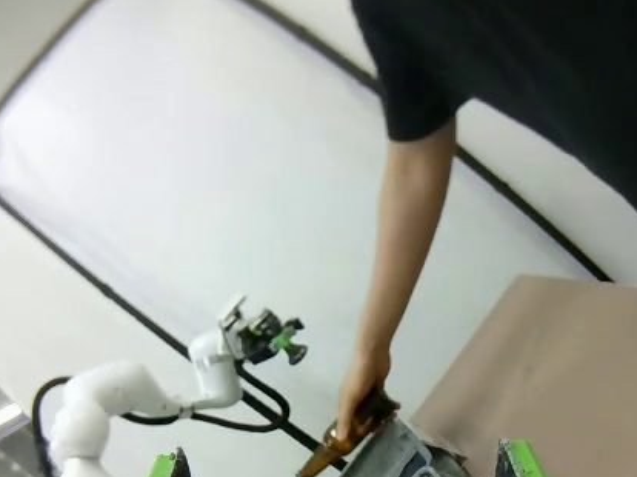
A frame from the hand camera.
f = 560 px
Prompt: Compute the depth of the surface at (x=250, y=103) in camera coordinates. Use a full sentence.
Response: The estimated depth of the surface at (x=250, y=103) from the camera is 1.5 m.

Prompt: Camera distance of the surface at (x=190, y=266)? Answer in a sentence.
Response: The camera's distance to the surface at (x=190, y=266) comes out to 1.5 m.

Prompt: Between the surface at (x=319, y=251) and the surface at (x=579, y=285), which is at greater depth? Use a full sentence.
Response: Of the surface at (x=319, y=251) and the surface at (x=579, y=285), the one farther from the camera is the surface at (x=319, y=251).

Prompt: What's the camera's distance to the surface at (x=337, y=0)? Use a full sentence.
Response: In camera coordinates, the surface at (x=337, y=0) has a depth of 1.5 m.

